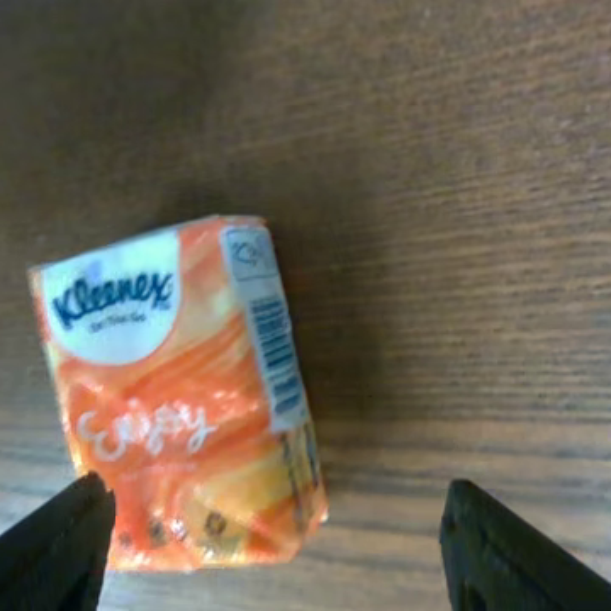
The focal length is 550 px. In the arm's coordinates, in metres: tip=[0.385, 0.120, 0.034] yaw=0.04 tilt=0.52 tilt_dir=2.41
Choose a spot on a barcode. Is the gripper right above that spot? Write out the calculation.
Barcode: at (275, 347)
Going straight down, the gripper lands at: (321, 455)
Offset right in the picture ≈ -0.010 m
Offset up in the picture ≈ 0.024 m
Picture right, in the arm's axes = (cos(yaw), sin(yaw)) = (cos(0.04), sin(0.04)) = (0.999, 0.040)
Picture up, in the arm's axes = (-sin(yaw), cos(yaw)) = (-0.040, 0.999)
Move = offset right · picture right + offset up · picture up = -0.010 · (0.999, 0.040) + 0.024 · (-0.040, 0.999) = (-0.011, 0.024) m
New position = tip + move = (0.385, 0.120) + (-0.011, 0.024) = (0.374, 0.144) m
Length of the move = √((-0.011)² + 0.024²) = 0.026 m
Lined up (within 0.02 m)? 0.026 ≥ 0.02, so no
